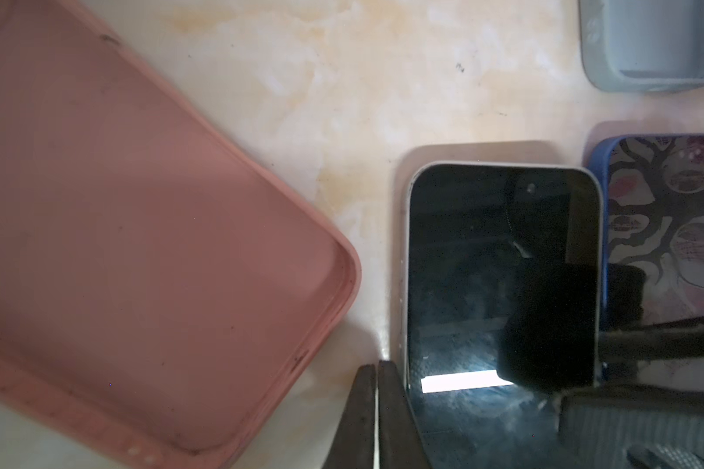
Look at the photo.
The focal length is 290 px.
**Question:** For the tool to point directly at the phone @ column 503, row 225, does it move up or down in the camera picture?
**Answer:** Up

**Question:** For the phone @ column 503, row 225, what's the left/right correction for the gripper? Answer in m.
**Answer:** 0.046 meters to the right

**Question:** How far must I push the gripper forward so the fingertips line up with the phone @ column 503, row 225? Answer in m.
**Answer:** 0.031 meters

